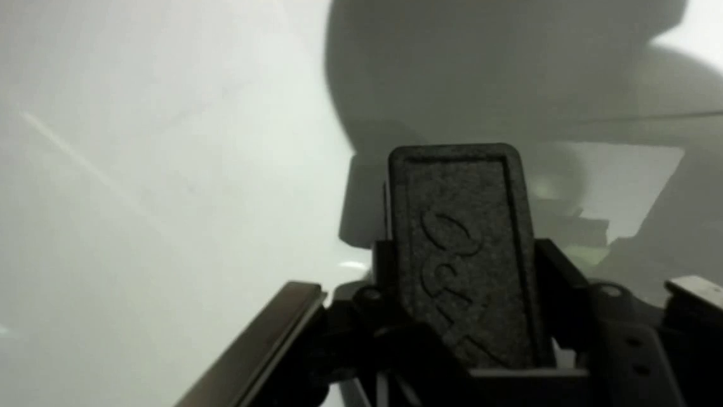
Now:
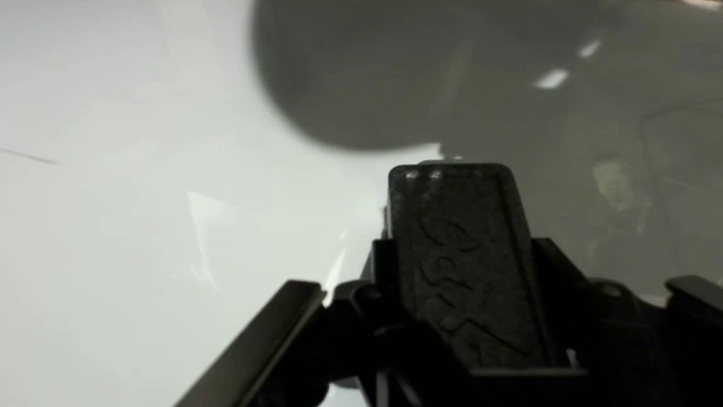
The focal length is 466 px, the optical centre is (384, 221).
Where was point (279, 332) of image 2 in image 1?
on the gripper
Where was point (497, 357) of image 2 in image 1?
moved
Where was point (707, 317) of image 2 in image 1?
on the gripper
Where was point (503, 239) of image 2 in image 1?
moved
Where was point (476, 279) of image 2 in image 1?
moved
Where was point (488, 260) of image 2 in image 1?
moved
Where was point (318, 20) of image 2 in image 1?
out of view
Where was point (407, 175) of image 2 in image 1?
moved
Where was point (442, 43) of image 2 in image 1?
out of view
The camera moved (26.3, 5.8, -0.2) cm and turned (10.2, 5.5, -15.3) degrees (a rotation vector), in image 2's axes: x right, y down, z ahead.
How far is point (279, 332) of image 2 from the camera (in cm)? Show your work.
Match in image 1: it moves with the camera, so can't triangulate
Estimated depth ≈ 10.5 cm
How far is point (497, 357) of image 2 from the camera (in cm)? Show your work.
Match in image 1: it moved, so can't triangulate
Estimated depth ≈ 13.8 cm
